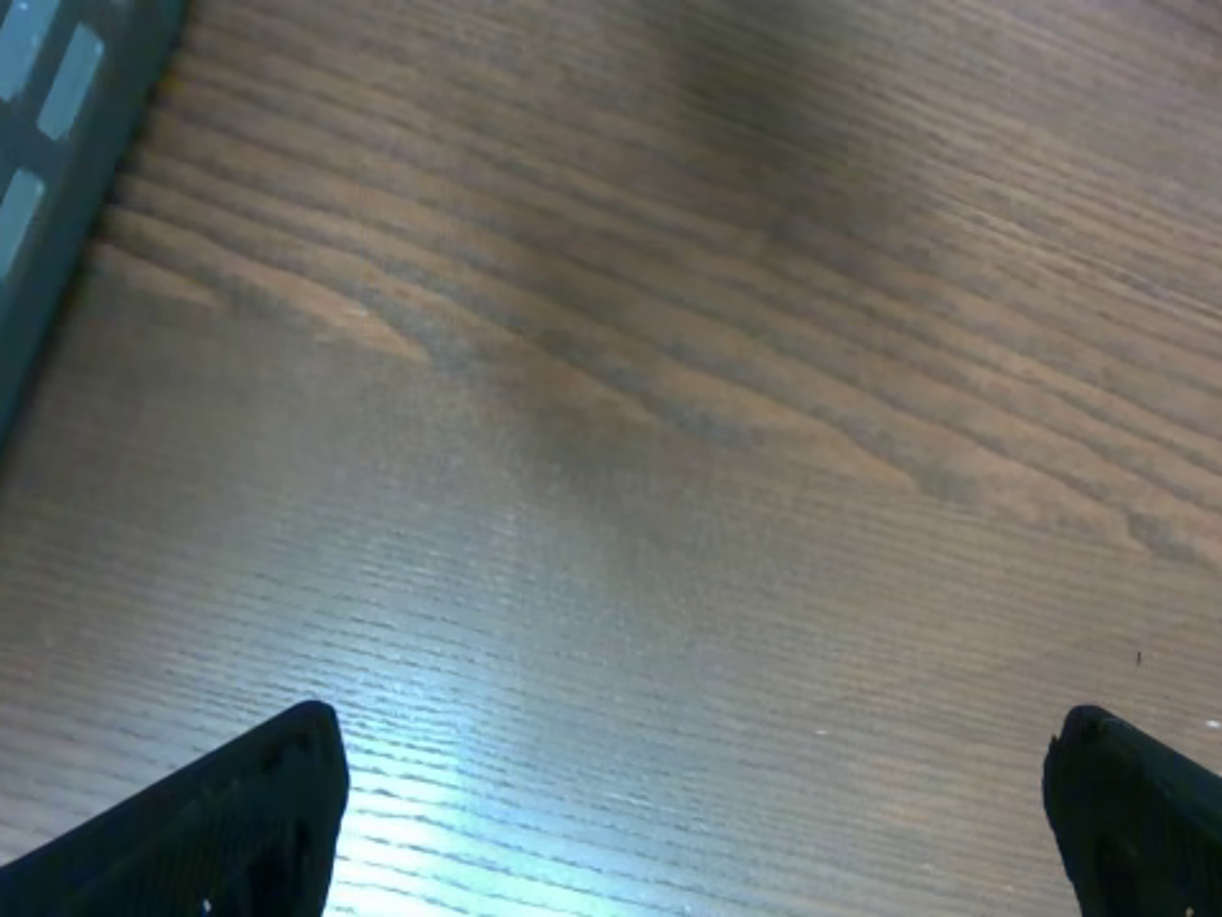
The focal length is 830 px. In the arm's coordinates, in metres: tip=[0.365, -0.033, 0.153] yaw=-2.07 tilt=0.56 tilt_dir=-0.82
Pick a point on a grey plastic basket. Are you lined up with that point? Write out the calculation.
Grey plastic basket: at (8, 77)
Going straight down, the gripper lands at: (586, 604)
Error right in the image ~ -0.124 m
Error up in the image ~ 0.115 m
Image right, in the arm's axes = (cos(yaw), sin(yaw)) = (cos(-2.07), sin(-2.07)) = (-0.479, -0.878)
Image up, in the arm's axes = (-sin(yaw), cos(yaw)) = (0.878, -0.479)
Move = error right * image right + error up * image up = -0.124 * (-0.479, -0.878) + 0.115 * (0.878, -0.479) = (0.160, 0.054) m
Target = tip + move = (0.365, -0.033) + (0.160, 0.054) = (0.525, 0.021) m
Distance to move = sqrt(0.160**2 + 0.054**2) = 0.169 m
Lined up (within 0.02 m)? 0.169 >= 0.02, so no
